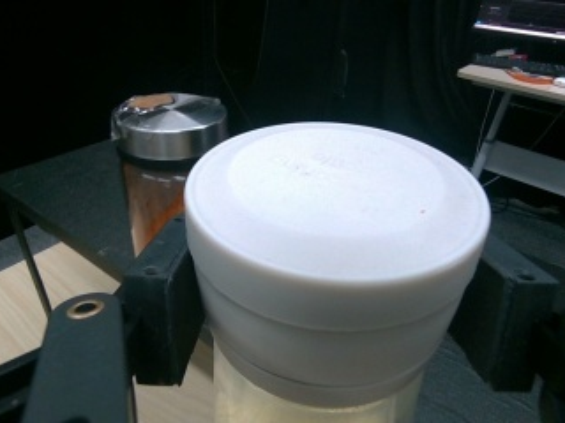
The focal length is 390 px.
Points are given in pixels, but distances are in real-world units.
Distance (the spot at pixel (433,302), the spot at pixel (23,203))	12.7 in.
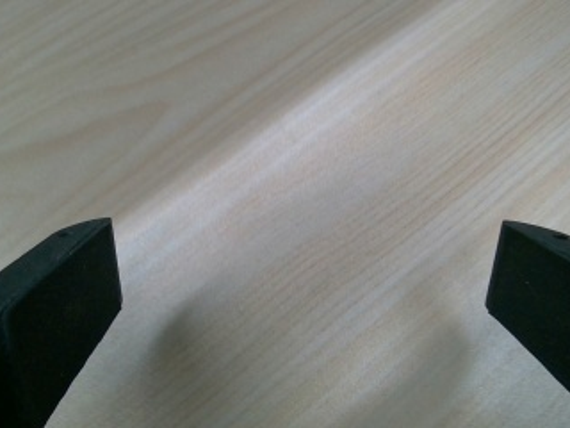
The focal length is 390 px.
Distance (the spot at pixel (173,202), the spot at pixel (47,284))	3.9 in.
